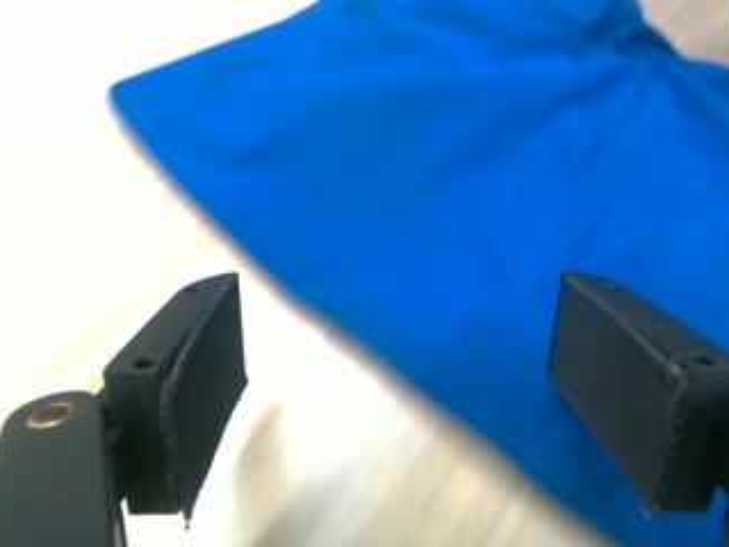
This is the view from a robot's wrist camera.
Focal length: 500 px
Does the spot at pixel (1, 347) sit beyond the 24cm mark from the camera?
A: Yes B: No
B
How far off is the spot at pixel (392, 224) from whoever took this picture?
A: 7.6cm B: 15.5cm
B
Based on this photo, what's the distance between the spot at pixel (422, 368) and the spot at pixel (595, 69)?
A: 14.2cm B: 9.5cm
A
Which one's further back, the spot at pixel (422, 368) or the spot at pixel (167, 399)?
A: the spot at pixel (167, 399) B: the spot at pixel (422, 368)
B
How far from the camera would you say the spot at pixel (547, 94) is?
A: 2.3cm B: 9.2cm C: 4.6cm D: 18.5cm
D
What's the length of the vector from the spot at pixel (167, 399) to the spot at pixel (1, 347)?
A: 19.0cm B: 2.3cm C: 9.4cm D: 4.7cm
C
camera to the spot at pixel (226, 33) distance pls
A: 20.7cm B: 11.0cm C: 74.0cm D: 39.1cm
A
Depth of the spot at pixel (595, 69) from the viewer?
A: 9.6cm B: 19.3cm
B
